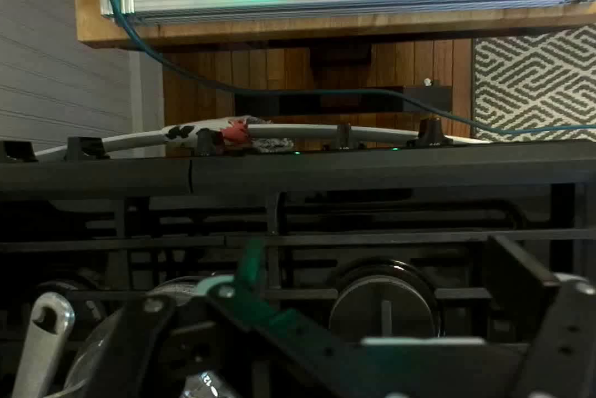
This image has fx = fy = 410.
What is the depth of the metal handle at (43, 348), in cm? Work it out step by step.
Real span ≈ 2.6 cm
Opposite edges: (23, 344), (63, 353)
Apparent span = √((63 − 23)² + (353 − 344)²) = 41 px
Distance from the camera = focal length × real span / apparent span = 410 × 2.6 / 41 = 26.0 cm
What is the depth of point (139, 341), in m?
0.095
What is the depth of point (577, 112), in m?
1.281
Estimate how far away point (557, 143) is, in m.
0.363
